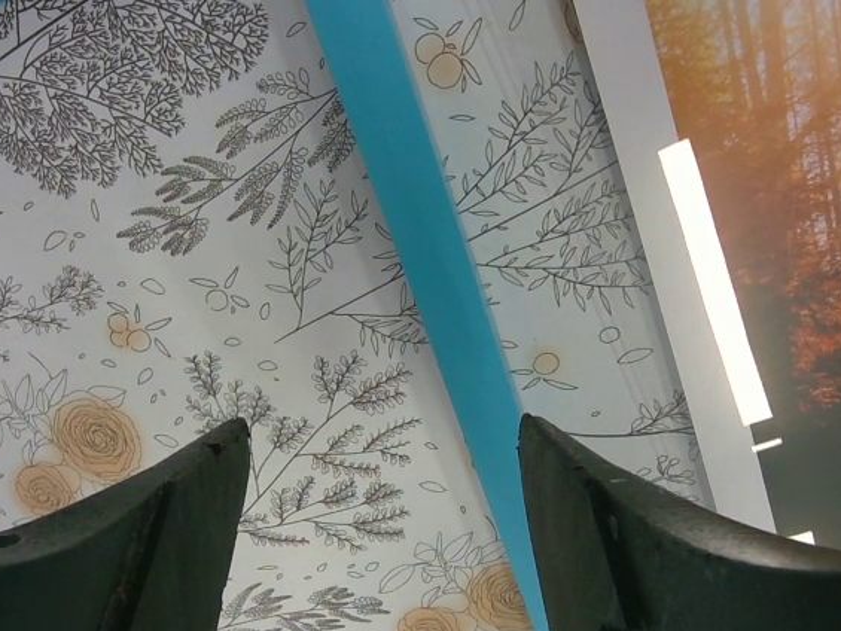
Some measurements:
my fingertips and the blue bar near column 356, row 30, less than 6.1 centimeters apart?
No.

